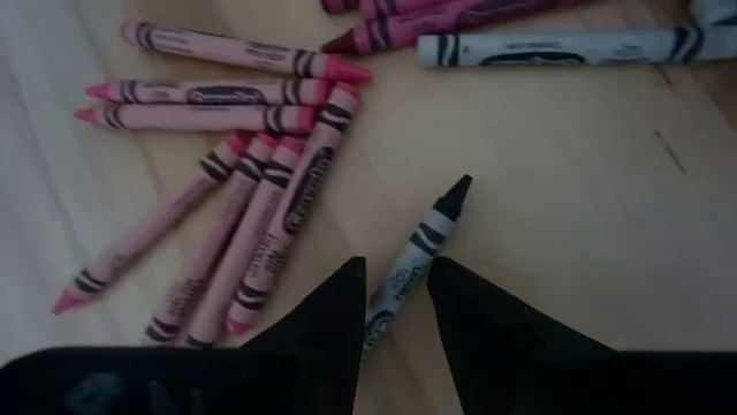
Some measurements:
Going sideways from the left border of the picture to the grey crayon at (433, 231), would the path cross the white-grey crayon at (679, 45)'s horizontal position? No.
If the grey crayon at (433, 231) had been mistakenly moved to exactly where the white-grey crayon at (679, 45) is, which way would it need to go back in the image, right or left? Left.
